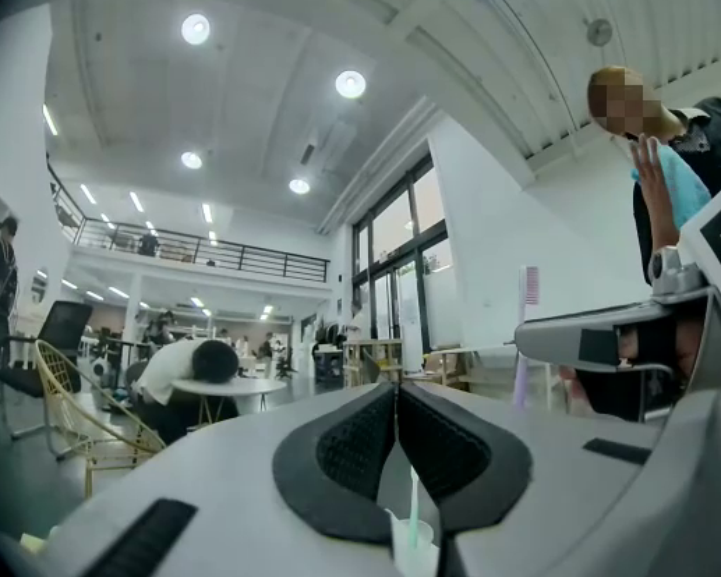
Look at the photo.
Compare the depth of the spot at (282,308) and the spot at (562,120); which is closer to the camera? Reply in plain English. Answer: The spot at (562,120), I think.
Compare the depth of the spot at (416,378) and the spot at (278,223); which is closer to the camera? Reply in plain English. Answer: The spot at (416,378), I think.
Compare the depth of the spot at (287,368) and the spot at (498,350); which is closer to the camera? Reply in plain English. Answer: The spot at (498,350), I think.
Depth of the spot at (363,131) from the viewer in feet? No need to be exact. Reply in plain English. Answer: Depth: 12 ft.
